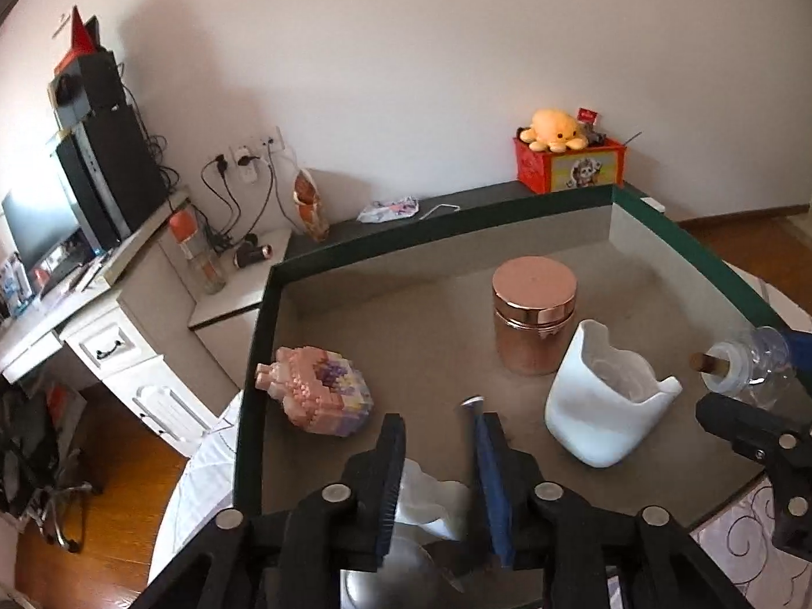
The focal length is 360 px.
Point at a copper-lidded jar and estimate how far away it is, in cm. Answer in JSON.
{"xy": [534, 289], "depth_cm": 17.2}
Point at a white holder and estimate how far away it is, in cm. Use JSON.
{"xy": [605, 400], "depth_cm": 12.8}
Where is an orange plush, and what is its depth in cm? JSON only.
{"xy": [554, 129], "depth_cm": 87.8}
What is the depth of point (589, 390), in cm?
13.4
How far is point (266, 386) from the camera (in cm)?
16.1
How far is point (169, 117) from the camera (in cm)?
72.2
